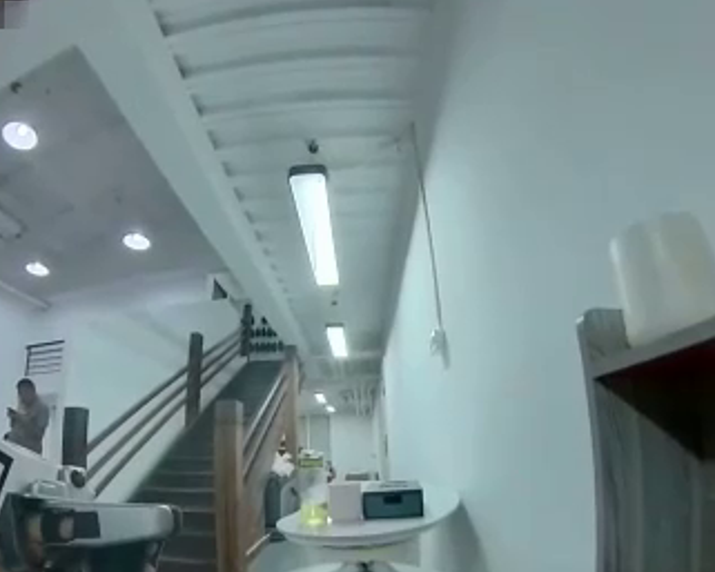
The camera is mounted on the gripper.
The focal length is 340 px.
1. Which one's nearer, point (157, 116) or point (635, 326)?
Point (635, 326)
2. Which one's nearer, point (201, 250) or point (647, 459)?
Point (647, 459)
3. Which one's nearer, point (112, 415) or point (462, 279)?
Point (462, 279)
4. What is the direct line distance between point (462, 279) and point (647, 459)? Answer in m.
0.91 m
